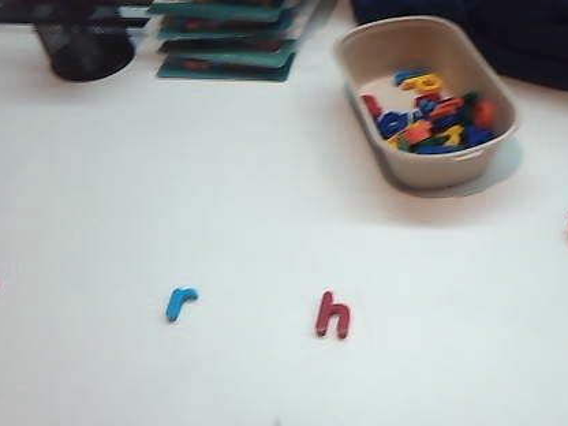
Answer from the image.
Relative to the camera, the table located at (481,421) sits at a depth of 33.5 centimetres.
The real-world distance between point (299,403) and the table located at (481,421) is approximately 10.4 centimetres.
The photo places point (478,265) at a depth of 41.0 centimetres.
